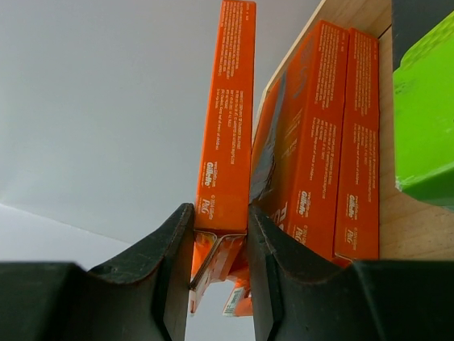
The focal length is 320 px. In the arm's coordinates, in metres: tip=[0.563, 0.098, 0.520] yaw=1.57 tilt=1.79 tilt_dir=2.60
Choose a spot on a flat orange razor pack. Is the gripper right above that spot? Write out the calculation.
Flat orange razor pack: pixel (224, 119)
Going straight down, the gripper lands at: (328, 251)
Gap right in the image ≈ 0.037 m (as if seen from straight overhead; perspective puts the point's pixel left of the landing spot)
Gap up in the image ≈ 0.020 m
Image right, in the arm's axes = (cos(yaw), sin(yaw)) = (cos(1.57), sin(1.57)) = (0.001, 1.000)
Image up, in the arm's axes = (-sin(yaw), cos(yaw)) = (-1.000, 0.001)
Move = gap right · image right + gap up · image up = 0.037 · (0.001, 1.000) + 0.020 · (-1.000, 0.001) = (-0.020, 0.037) m
New position = tip + move = (0.563, 0.098) + (-0.020, 0.037) = (0.543, 0.135) m
Length of the move = √((-0.020)² + 0.037²) = 0.042 m
Lined up (within 0.02 m)? 0.042 ≥ 0.02, so no
